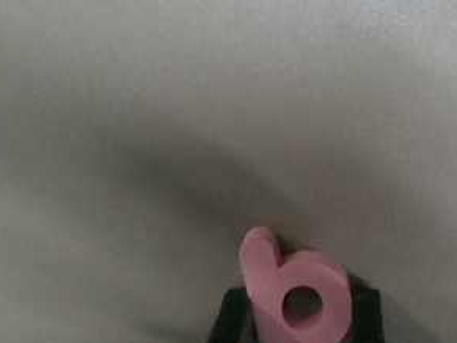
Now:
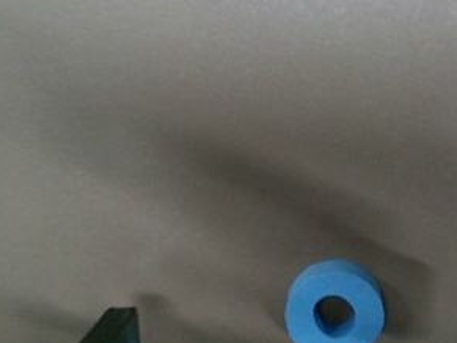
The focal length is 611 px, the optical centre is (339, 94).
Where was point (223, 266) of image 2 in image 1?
out of view
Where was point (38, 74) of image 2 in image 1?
[410, 144]
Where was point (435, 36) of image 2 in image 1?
out of view
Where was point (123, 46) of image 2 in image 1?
out of view
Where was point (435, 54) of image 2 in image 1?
out of view
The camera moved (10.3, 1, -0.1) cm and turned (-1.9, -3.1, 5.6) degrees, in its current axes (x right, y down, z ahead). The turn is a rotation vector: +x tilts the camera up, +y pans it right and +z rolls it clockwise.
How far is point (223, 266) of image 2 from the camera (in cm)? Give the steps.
Same point in image 1: out of view, so can't triangulate
Depth by eye ≈ 16.1 cm
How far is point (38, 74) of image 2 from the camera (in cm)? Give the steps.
Same point in image 1: (410, 144)
Lens distortion: small
With the camera's turn undone = (410, 144) rotated by (1.9, 3.1, -5.6) degrees = (447, 115)
Parallax in x = 447 − 38 = 409 px
Pixels from centre = 447 − 339 = 108 px
Depth = (focal length × move right − pixels from centre × move ahead) / parallax = (611 × 10.3 − 108 × (-0.1)) / 409 = (6293.3 − (-10.8)) / 409 = 6304.1 / 409 = 15.4 cm
